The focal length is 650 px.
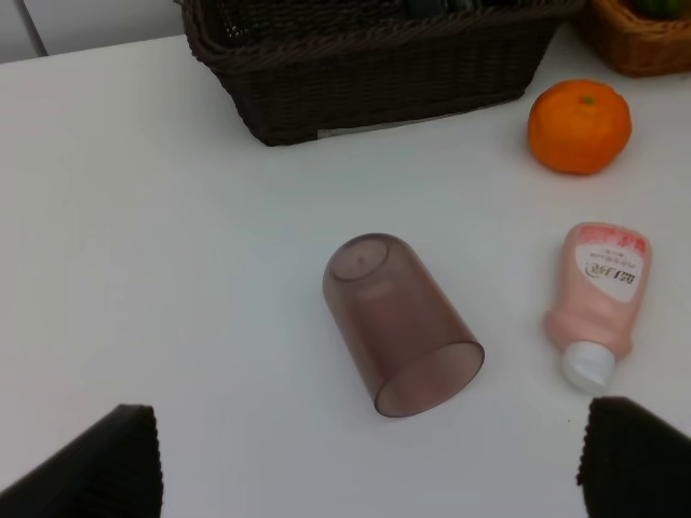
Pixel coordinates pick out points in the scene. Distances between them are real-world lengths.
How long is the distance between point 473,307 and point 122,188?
0.266 metres

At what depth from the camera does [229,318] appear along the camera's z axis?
40.3 cm

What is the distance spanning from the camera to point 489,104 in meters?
0.520

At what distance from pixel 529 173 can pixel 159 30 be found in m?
0.360

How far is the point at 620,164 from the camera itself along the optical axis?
1.570ft

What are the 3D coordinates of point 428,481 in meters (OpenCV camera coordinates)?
(0.039, 0.111, 0.336)

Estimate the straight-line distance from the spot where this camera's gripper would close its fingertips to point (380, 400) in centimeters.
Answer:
21.8

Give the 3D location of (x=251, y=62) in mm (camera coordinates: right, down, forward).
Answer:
(-64, -129, 423)

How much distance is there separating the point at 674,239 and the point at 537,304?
10.9 centimetres

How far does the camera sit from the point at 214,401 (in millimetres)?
368

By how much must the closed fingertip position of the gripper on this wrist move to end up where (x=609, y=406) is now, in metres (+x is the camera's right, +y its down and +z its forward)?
(0.041, -0.006, -0.010)

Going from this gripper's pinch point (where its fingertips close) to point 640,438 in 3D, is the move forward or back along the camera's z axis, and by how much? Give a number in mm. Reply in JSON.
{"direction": "back", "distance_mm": 22}

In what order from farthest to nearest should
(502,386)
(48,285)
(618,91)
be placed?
(618,91), (48,285), (502,386)

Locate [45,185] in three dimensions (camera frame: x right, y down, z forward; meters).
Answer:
(-0.223, -0.057, 0.482)

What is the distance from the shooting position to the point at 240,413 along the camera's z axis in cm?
36.3

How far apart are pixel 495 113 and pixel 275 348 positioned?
0.874 ft

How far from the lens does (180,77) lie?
1.846ft

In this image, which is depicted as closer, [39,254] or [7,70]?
[39,254]

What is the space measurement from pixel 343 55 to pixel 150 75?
0.212 meters

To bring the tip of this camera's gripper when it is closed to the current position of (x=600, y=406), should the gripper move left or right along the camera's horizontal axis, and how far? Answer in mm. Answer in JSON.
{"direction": "right", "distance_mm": 40}

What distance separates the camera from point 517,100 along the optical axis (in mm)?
529

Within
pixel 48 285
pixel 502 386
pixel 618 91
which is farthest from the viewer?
pixel 618 91

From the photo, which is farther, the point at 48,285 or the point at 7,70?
the point at 7,70

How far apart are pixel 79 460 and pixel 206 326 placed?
0.308 meters

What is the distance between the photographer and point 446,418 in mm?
357

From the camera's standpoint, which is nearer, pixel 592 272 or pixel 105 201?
pixel 592 272

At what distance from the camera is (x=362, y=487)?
33.5cm
